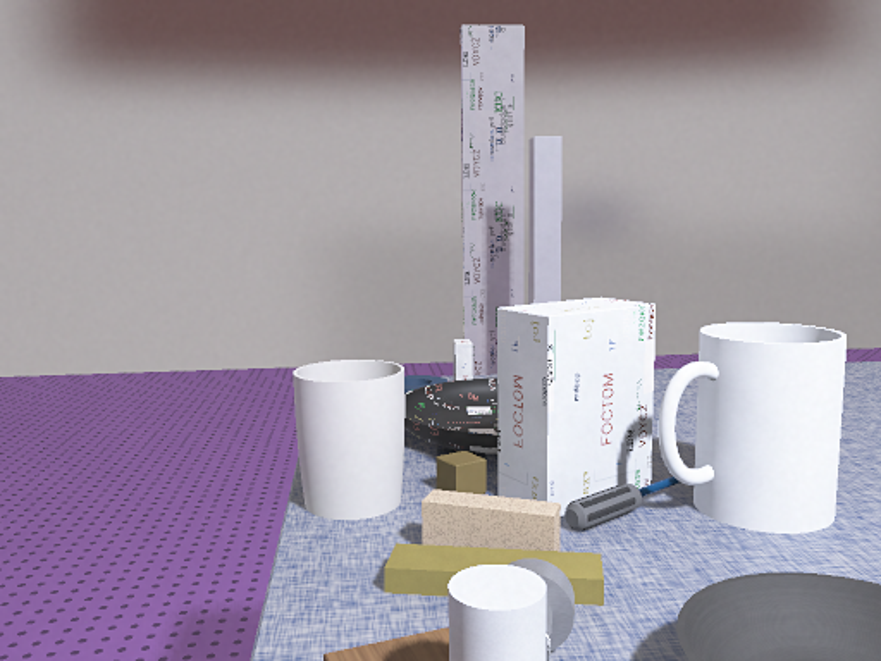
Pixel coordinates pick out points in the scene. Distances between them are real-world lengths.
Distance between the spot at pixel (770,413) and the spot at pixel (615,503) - 10.6 cm
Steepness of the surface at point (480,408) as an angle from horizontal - 2 deg
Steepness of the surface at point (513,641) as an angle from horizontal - 90 deg
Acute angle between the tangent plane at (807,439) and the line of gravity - 0 deg
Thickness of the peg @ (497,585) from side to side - 2.8 cm
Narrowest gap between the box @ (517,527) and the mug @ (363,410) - 4.7 cm
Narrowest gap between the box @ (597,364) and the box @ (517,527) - 4.4 cm
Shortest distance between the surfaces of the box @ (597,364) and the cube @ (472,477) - 1.0 cm
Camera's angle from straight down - 81 deg
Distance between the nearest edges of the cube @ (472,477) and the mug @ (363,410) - 2.5 cm
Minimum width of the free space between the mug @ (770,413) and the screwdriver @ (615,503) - 0.7 cm
